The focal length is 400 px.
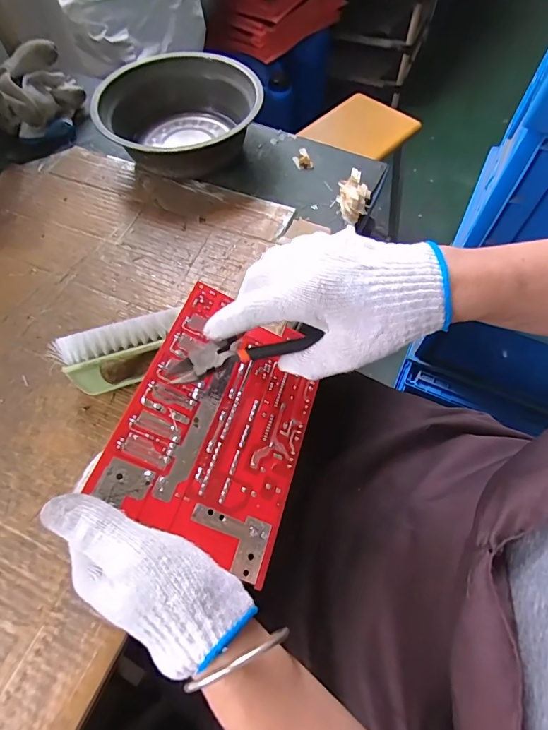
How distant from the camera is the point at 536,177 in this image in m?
0.451

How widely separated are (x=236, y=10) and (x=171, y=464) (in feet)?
5.017

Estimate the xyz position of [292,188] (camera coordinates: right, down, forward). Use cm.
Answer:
(2.2, -20.8, 47.7)

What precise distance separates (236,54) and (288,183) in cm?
117.2

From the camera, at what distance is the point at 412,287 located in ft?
0.778

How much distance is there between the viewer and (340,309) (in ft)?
0.786

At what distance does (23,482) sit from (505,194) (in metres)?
0.589

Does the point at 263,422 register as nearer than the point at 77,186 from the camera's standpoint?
Yes

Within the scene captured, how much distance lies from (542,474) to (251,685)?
19.6cm

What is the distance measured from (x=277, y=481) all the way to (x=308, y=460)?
0.192 m

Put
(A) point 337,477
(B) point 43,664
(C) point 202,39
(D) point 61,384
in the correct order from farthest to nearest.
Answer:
(C) point 202,39
(A) point 337,477
(D) point 61,384
(B) point 43,664

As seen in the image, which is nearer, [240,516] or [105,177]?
[240,516]

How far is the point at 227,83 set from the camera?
19.71 inches

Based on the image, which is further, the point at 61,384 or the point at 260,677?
the point at 61,384

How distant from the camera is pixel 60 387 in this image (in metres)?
0.359

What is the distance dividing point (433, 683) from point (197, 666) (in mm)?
211

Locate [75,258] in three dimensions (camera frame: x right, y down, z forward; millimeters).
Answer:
(-212, -114, 432)

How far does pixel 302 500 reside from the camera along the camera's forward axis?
1.527ft

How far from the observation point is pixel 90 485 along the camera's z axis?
251 millimetres

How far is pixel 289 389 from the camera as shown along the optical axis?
33.1 cm

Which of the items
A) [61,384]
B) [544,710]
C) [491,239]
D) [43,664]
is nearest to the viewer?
[544,710]

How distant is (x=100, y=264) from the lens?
16.72 inches

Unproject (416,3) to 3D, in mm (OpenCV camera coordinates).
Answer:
(511, -1298, 1451)
